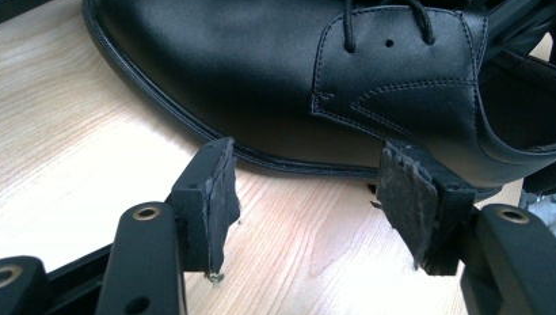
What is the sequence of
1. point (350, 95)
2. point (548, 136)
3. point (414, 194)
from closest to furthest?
point (414, 194), point (350, 95), point (548, 136)

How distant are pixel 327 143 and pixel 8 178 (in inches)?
6.17

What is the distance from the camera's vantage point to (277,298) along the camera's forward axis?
160mm

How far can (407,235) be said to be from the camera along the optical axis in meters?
0.09

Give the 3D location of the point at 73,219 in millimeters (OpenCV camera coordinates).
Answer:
(-99, 30, 142)

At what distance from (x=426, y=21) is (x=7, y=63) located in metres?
0.22

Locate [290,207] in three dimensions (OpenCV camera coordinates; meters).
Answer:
(0.008, 0.031, 0.182)

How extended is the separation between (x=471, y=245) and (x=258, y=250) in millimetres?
116

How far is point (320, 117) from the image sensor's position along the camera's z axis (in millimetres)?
148

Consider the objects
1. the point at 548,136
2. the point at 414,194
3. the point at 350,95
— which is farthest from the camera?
the point at 548,136

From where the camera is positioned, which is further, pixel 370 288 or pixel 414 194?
pixel 370 288

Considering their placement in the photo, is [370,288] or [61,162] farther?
[370,288]

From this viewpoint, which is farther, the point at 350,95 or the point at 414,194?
the point at 350,95

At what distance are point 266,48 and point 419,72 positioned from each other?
0.07 m

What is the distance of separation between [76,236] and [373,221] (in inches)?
6.73

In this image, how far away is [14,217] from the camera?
0.441ft

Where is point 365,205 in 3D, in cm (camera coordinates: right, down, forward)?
(6.0, 3.3, 20.1)

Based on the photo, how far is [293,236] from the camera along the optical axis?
0.18 meters

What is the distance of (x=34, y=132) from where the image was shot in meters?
0.15

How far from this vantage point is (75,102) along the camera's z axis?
162 mm

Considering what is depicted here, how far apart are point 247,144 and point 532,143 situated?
163 millimetres

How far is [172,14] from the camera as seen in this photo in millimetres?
148

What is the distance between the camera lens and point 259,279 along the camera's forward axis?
16.0 centimetres
